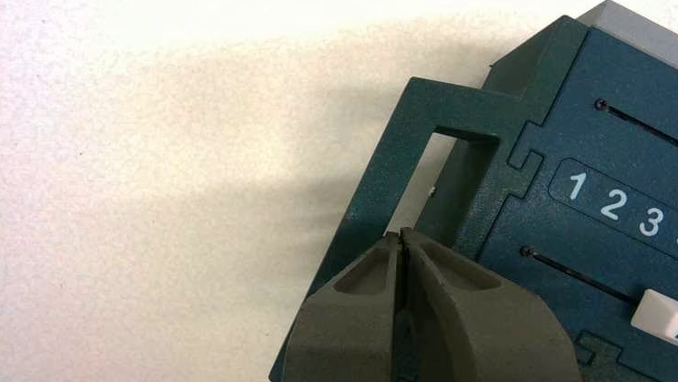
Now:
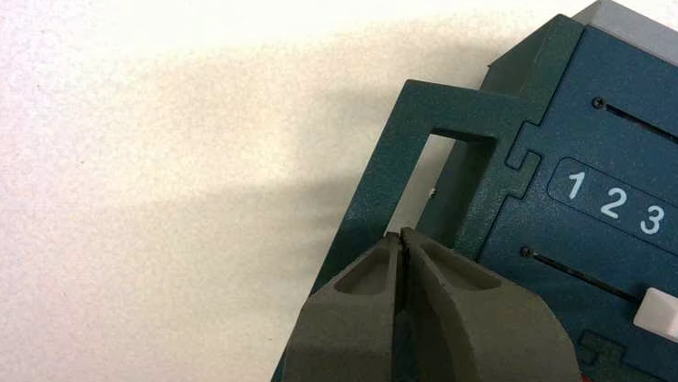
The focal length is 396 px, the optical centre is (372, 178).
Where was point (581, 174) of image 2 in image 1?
[583, 175]
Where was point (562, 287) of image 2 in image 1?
[561, 287]
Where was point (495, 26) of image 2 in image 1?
[498, 26]
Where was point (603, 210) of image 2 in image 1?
[603, 211]
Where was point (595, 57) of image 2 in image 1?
[599, 59]
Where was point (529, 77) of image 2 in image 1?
[532, 78]
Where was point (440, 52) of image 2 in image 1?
[443, 51]
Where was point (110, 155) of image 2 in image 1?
[109, 147]
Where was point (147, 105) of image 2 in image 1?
[148, 97]
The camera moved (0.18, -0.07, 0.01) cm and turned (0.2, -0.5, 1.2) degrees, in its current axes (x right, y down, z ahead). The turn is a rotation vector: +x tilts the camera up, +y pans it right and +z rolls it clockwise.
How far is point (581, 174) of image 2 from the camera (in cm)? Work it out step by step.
In image 1: (583, 175)
Lens distortion: small
Corrected for the turn = (583, 175) rotated by (-0.2, 0.5, -1.2) degrees = (587, 172)
Disparity in x = 587 - 581 = 6 px, too small to triangulate
Depth ~ 13.4 cm
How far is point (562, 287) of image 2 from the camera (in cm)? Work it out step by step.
In image 1: (561, 287)
Lens distortion: small
Corrected for the turn = (561, 287) rotated by (-0.2, 0.5, -1.2) degrees = (568, 285)
Disparity in x = 568 - 562 = 6 px, too small to triangulate
Depth ~ 13.6 cm
